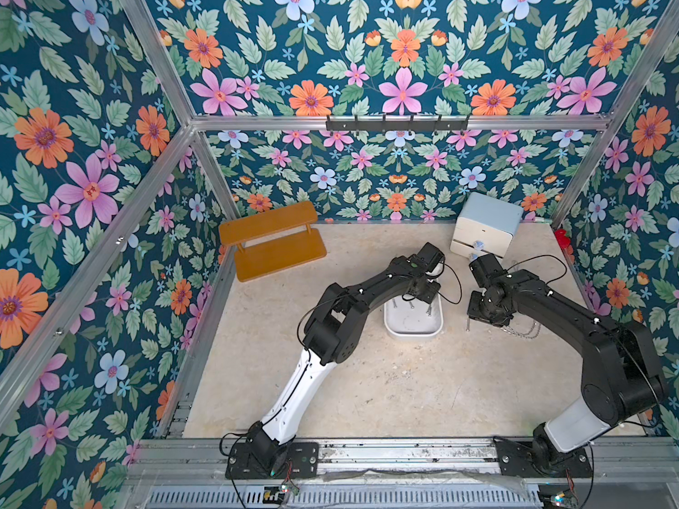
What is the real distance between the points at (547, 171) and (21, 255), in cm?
128.6
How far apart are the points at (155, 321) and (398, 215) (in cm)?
81.5
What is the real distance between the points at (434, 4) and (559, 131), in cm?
51.6
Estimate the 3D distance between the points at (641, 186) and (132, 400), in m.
1.352
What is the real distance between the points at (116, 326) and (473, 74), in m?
1.033
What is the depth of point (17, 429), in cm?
52.3
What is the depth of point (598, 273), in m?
1.042
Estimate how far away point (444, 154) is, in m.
1.053
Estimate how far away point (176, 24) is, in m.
0.775
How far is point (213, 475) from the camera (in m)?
0.732
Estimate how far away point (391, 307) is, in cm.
100.0
